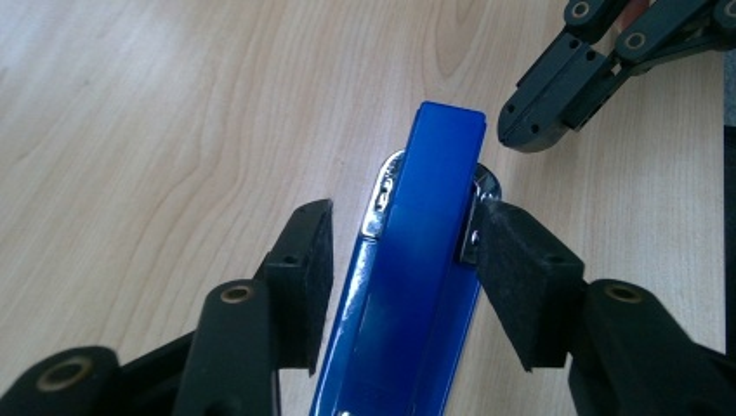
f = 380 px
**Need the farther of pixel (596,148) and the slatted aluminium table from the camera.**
no slatted aluminium table in this image

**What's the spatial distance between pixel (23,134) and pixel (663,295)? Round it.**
34 centimeters

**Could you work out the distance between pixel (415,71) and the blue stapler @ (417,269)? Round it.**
13 centimeters

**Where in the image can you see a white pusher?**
not in the image

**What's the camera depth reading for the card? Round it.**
not in view

